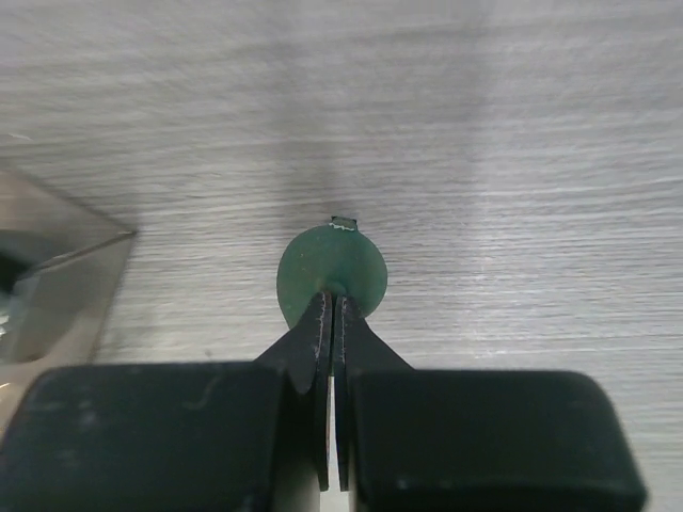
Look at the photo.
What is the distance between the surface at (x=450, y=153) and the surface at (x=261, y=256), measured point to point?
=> 93 millimeters
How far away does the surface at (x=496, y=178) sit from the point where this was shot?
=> 172 millimeters
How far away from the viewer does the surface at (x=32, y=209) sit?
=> 191 millimeters
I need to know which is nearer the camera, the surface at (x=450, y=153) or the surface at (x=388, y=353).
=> the surface at (x=388, y=353)
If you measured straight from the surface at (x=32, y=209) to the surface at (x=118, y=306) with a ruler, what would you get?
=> 59 millimeters
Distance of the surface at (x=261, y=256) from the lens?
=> 188 millimeters
